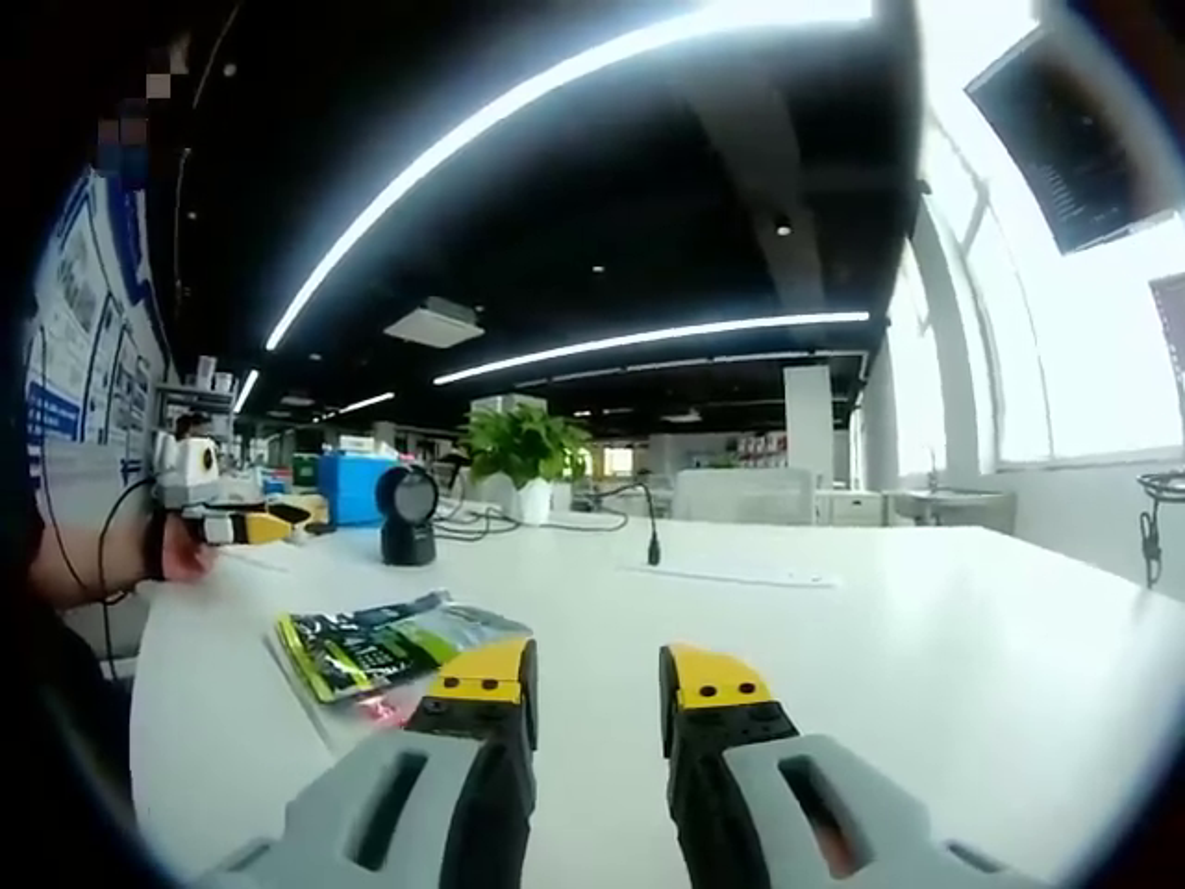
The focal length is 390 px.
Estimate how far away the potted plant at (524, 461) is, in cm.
99.8
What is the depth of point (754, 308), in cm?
371.3
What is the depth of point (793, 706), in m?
0.173
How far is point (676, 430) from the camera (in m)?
5.414
